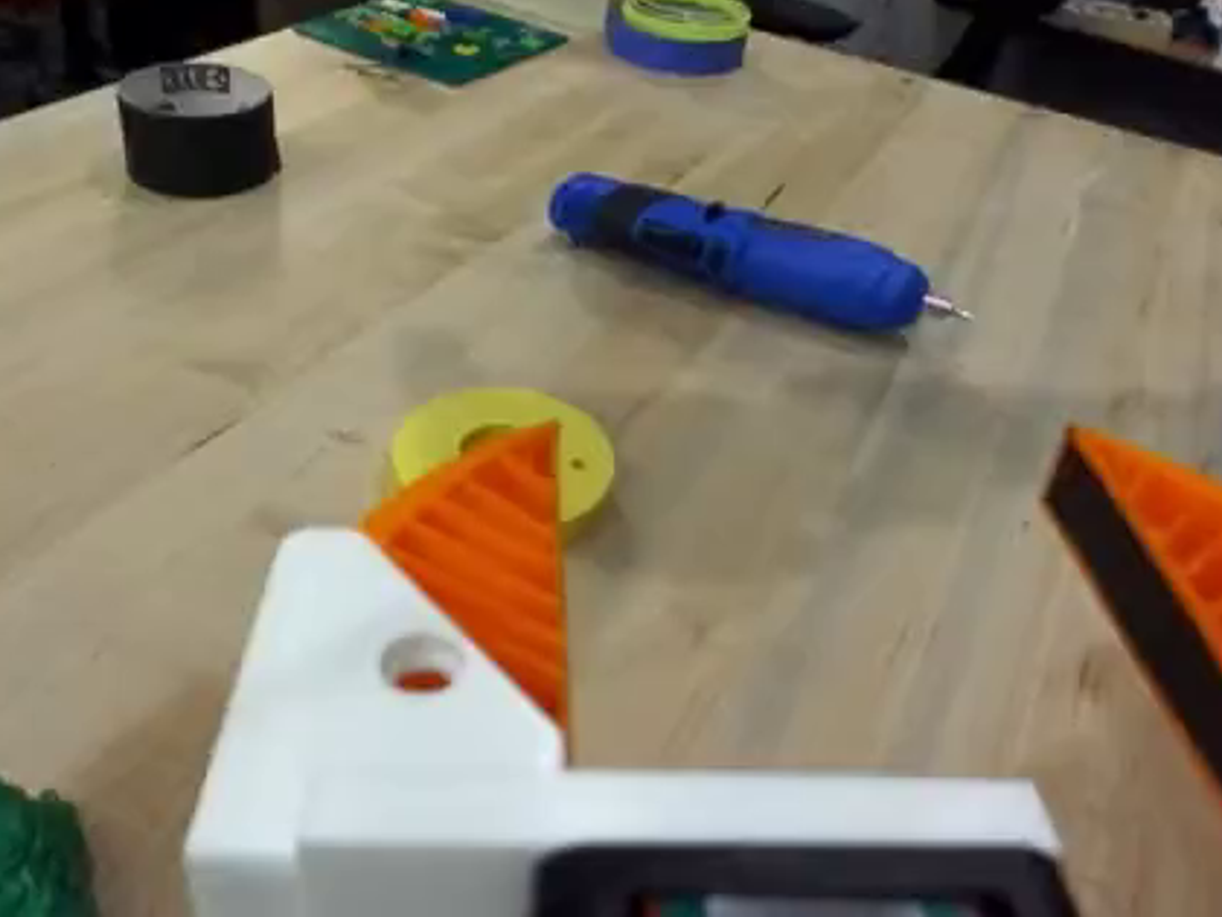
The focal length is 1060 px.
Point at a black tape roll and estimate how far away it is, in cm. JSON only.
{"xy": [199, 123], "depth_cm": 57.8}
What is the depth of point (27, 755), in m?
0.312
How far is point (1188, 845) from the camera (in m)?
0.332
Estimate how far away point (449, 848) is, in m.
0.101
